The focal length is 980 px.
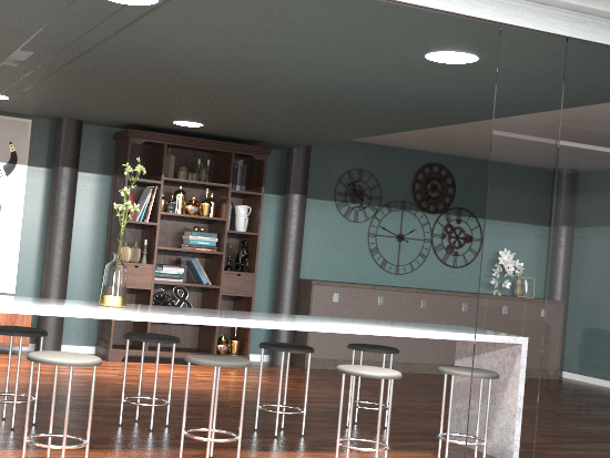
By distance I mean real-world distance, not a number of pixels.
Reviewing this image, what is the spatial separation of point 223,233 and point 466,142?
243 cm

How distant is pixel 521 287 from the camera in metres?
3.45

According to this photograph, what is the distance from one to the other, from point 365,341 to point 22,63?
4.77 meters

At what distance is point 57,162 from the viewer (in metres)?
8.31

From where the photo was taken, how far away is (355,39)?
4.47m

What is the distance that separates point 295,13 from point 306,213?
5.57m

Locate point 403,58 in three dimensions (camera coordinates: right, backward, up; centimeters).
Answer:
(47, -480, 83)

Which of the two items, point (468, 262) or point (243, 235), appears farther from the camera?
point (468, 262)

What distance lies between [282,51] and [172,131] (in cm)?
393

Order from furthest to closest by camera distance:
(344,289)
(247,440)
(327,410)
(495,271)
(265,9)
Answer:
(344,289) → (327,410) → (247,440) → (265,9) → (495,271)

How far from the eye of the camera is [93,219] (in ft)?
28.4

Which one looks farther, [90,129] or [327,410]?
[90,129]

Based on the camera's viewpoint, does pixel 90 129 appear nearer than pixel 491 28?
No

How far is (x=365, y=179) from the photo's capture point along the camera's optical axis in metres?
9.88

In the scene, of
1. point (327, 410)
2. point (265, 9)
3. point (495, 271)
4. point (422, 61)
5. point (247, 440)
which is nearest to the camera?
point (495, 271)

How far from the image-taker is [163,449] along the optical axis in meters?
4.93

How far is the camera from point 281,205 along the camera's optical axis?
9478 millimetres

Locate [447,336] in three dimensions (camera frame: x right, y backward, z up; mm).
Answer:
(758, -5338, -575)

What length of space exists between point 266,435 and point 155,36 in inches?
92.4

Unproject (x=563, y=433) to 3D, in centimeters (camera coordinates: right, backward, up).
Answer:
(90, -352, -71)

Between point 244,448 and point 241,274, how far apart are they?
367cm

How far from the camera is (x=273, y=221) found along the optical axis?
9.44 m

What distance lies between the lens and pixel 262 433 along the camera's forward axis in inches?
223
